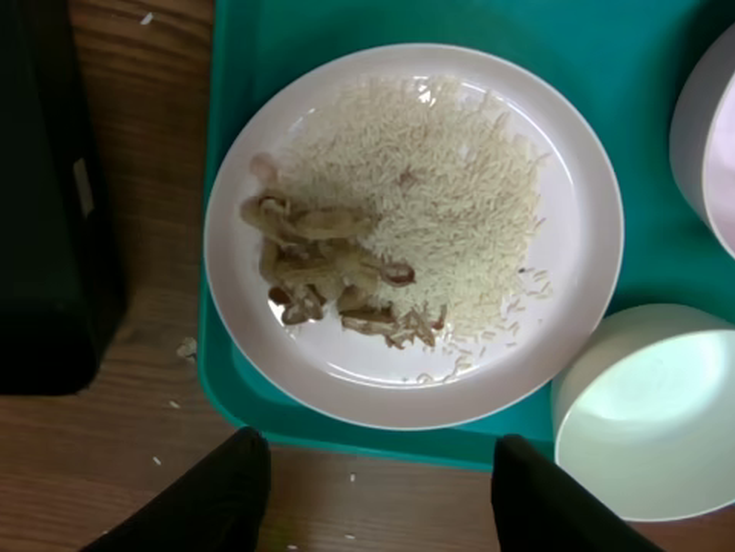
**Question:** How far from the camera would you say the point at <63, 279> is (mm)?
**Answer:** Approximately 252 millimeters.

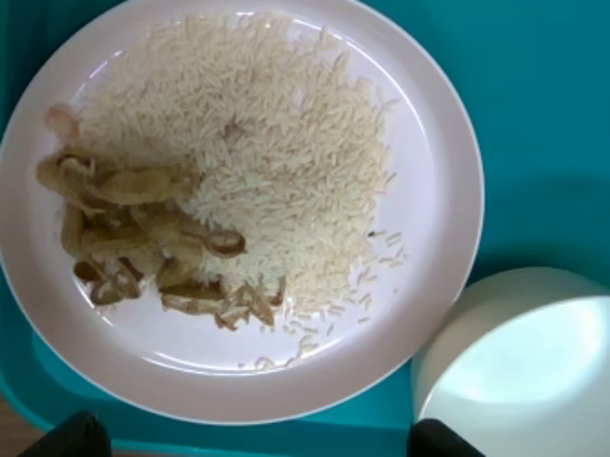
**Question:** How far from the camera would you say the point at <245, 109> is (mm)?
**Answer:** Approximately 214 millimeters.

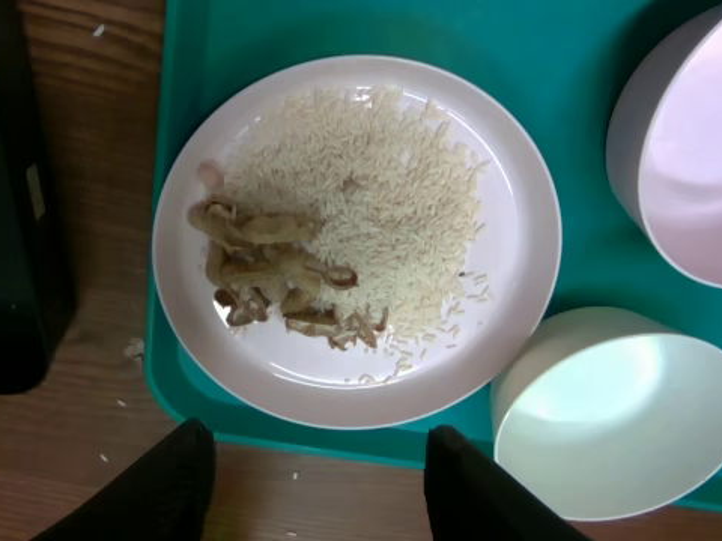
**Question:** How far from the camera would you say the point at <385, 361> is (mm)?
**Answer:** Approximately 265 millimeters.

